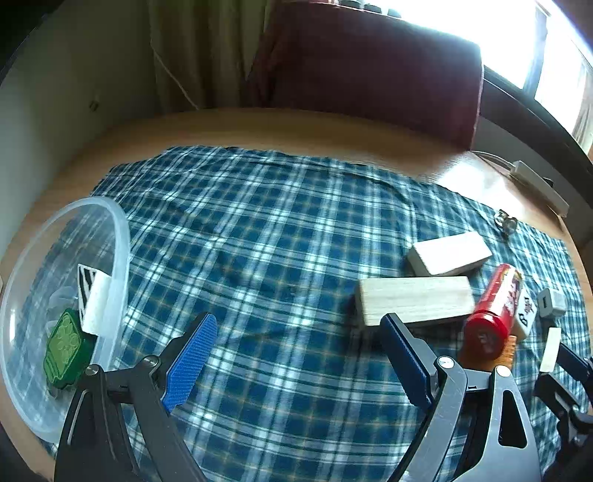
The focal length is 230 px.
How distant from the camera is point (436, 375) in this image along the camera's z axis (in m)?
0.062

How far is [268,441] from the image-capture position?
0.090 meters

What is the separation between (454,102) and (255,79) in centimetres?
41.2

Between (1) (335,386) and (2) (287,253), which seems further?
(2) (287,253)

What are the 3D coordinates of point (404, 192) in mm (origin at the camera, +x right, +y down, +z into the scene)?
(108, -59, 206)

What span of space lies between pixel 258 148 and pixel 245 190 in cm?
8.3

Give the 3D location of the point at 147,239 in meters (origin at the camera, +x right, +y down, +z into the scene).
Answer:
(-0.129, -0.010, 0.167)

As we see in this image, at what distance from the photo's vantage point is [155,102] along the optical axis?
471 mm

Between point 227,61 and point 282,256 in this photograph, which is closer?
point 282,256

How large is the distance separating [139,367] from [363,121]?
41.6 cm

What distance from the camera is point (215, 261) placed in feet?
0.512

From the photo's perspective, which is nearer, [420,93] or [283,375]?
[283,375]

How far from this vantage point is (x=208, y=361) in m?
0.116

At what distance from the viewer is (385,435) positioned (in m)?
0.090

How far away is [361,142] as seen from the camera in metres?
0.276

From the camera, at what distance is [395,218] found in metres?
0.185

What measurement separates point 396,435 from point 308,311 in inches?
3.84

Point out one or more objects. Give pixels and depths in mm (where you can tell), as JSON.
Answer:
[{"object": "white block", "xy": [449, 254], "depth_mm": 149}, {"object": "clear bowl", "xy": [122, 260]}, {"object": "pale wood block", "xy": [413, 300], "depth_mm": 125}]
